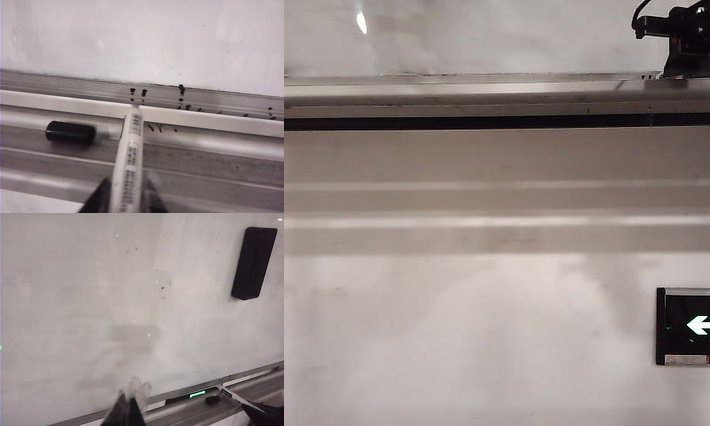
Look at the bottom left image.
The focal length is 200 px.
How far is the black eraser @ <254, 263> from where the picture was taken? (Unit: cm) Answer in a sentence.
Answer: The camera is 35 centimetres from the black eraser @ <254, 263>.
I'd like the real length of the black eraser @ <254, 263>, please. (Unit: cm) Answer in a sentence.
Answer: My estimate is 12 centimetres.
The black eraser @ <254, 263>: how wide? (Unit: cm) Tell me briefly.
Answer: Just about 5 centimetres.
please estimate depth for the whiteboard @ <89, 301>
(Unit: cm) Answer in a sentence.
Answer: I'd say 26 centimetres.
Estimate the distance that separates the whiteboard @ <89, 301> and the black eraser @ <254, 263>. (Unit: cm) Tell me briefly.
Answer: Roughly 28 centimetres in a straight line.
